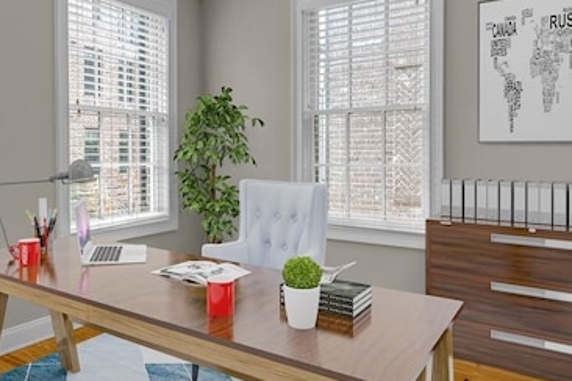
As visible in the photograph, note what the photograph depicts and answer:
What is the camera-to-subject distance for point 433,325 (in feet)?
4.87

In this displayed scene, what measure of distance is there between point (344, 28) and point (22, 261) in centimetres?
277

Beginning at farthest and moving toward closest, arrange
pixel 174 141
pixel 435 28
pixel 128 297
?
pixel 174 141
pixel 435 28
pixel 128 297

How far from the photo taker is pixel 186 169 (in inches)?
166

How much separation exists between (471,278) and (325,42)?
6.53ft

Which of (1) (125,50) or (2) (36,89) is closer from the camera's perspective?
(2) (36,89)

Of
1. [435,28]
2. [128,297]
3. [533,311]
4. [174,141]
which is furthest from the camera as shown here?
[174,141]

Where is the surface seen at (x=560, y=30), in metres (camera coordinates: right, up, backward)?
(1.57, 0.94, -2.97)

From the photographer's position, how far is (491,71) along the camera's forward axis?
10.4 ft

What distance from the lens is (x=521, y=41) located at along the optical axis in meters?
3.08

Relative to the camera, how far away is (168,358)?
9.58 ft

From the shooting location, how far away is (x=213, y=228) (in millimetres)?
3834

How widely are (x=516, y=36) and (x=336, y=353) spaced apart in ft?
8.52

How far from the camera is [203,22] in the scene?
4356mm

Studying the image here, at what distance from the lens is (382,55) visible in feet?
11.8

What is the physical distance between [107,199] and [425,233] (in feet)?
7.37

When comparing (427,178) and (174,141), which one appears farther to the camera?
(174,141)

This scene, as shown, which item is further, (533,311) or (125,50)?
(125,50)

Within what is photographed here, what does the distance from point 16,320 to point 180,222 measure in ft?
5.16

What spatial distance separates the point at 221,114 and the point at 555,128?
86.9 inches

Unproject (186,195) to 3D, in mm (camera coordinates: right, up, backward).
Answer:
(-805, -39, -3894)

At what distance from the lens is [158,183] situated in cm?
407

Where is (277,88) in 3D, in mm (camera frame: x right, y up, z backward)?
(-81, 847, -4009)
